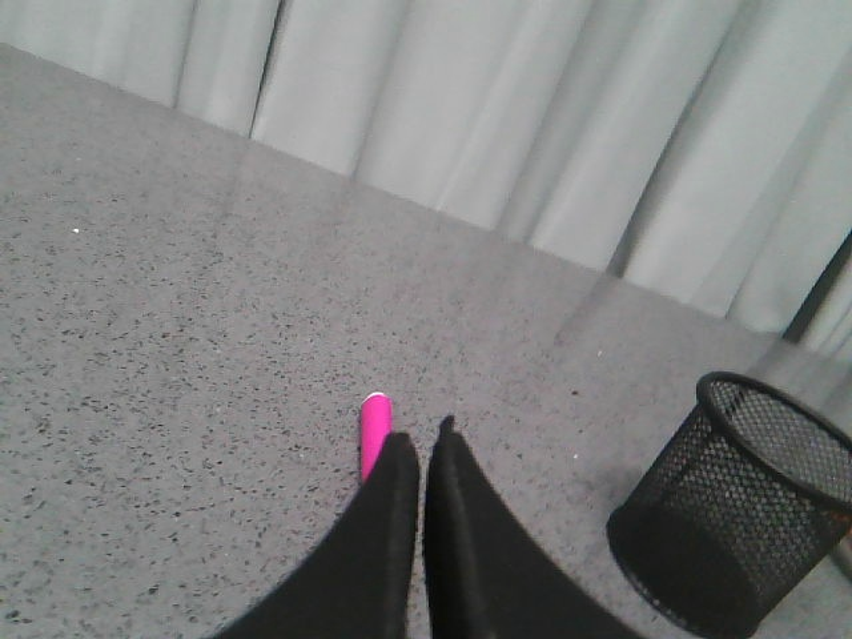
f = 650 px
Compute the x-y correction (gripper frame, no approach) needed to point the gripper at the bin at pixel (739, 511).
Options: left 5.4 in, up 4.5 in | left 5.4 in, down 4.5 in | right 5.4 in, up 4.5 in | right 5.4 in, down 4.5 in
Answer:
right 5.4 in, down 4.5 in
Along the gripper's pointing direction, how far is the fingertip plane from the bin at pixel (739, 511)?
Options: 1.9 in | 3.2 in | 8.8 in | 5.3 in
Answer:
5.3 in
